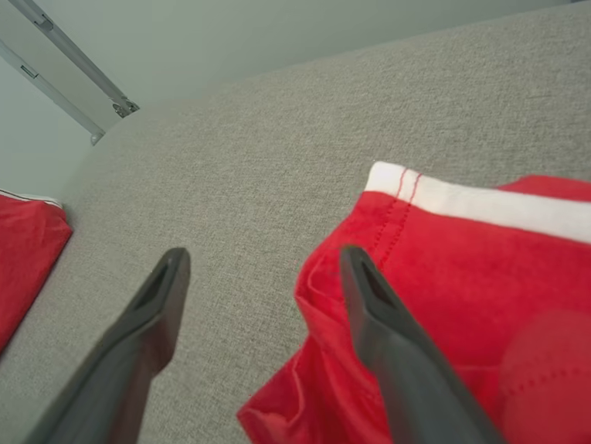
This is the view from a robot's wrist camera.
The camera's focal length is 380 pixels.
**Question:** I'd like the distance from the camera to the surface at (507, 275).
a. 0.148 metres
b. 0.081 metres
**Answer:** a

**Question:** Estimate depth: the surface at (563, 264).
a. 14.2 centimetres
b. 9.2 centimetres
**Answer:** a

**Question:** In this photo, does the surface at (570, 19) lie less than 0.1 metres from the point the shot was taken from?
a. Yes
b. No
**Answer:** b

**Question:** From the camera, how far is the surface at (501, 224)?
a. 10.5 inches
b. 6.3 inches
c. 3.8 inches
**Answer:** b

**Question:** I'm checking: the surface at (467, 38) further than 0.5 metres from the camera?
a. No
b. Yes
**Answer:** a

